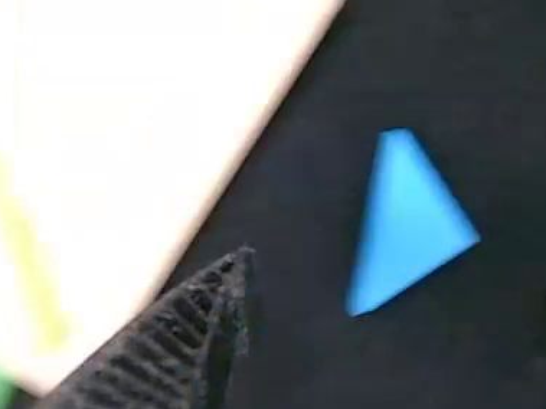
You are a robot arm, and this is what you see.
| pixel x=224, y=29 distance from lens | 15.5cm. |
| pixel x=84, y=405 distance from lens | 9.1cm. |
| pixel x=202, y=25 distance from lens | 15.5cm. |
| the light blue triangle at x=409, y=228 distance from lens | 16.3cm. |
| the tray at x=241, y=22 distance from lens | 15.5cm. |
